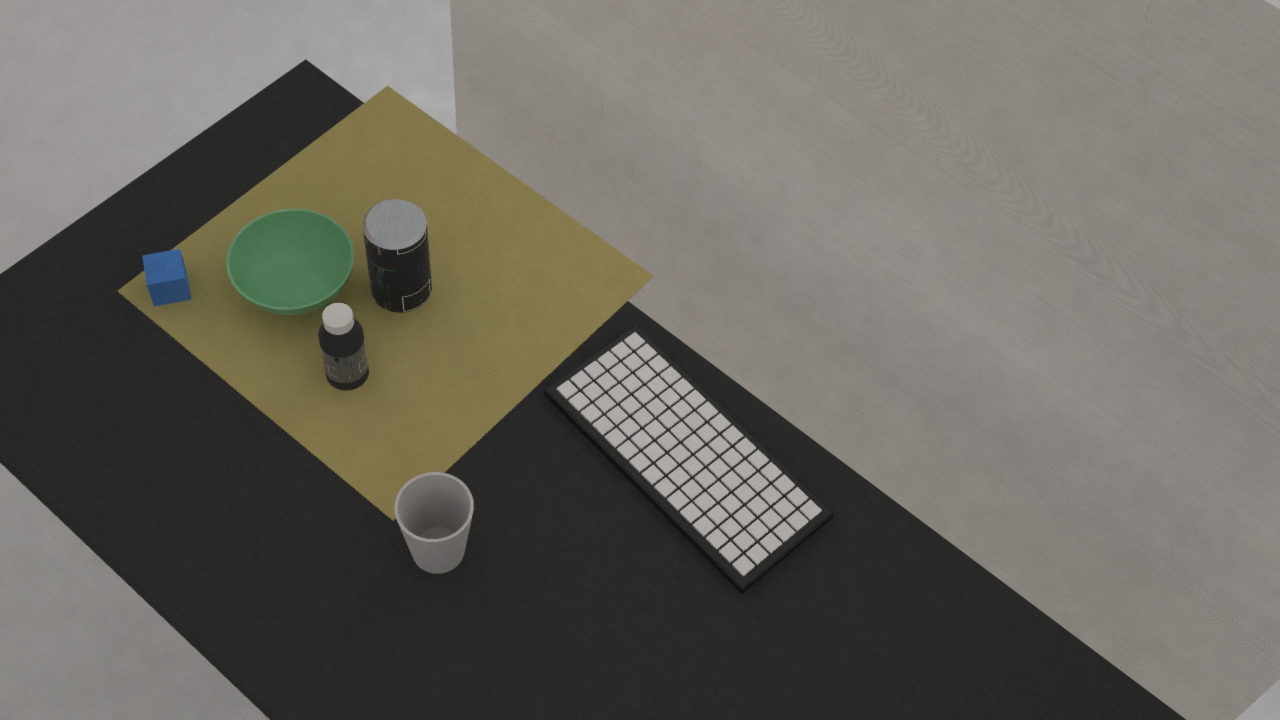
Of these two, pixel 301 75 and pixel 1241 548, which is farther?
pixel 301 75

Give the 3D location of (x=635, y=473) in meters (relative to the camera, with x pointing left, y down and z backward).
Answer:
(0.005, 0.116, -1.602)

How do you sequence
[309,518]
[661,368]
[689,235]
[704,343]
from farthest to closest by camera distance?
[704,343]
[689,235]
[661,368]
[309,518]

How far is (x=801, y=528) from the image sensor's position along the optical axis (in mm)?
1580

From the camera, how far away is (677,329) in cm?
223.5

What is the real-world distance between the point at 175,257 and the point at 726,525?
2.140 ft

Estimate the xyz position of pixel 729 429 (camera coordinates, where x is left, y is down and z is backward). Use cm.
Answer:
(-9.3, 7.2, -163.4)

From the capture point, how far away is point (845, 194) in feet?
5.830

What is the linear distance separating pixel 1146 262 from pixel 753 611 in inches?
20.11

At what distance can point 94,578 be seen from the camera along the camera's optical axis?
2385 mm

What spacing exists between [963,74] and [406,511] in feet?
2.250

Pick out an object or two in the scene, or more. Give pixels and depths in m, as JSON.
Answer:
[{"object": "cube", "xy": [166, 277], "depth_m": 1.663}, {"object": "can", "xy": [397, 255], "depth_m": 1.614}]

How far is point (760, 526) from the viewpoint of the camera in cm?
157.5

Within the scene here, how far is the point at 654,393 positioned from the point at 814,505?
0.207 meters

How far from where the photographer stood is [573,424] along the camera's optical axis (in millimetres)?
1642

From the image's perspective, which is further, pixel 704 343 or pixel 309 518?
pixel 704 343

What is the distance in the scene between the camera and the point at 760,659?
59.69 inches

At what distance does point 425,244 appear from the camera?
5.369 ft
